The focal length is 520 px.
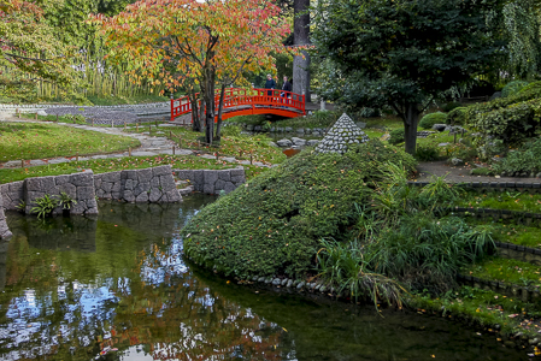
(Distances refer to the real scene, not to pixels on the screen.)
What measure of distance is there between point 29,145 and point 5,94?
3.06 m

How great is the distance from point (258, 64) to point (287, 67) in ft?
44.9

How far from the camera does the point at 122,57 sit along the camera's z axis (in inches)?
587

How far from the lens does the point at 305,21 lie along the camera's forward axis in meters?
23.4

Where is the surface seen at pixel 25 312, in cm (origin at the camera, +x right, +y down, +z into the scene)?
(-295, 158, 644)

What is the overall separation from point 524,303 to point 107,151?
1072cm

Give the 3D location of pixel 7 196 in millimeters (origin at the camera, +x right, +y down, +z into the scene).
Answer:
(-5261, 313, 10528)

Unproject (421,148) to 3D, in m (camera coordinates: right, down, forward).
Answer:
(3.29, -0.71, 11.35)

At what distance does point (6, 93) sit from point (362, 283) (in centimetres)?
816

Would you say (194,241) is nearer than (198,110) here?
Yes

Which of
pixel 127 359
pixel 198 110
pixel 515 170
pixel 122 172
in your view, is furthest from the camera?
pixel 198 110

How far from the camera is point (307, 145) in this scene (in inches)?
787

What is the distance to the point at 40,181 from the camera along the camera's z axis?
10.6 metres

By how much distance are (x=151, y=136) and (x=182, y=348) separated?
12.3 m

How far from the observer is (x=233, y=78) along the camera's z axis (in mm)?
16287

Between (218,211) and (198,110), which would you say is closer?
(218,211)

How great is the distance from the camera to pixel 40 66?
10600 mm

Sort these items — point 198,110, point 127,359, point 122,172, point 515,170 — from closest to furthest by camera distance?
point 127,359 < point 515,170 < point 122,172 < point 198,110

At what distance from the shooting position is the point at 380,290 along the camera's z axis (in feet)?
22.2

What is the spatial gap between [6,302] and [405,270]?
5119 millimetres

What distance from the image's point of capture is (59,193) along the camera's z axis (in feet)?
35.1

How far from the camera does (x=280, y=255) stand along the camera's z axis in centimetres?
750

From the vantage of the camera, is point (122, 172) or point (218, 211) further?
point (122, 172)
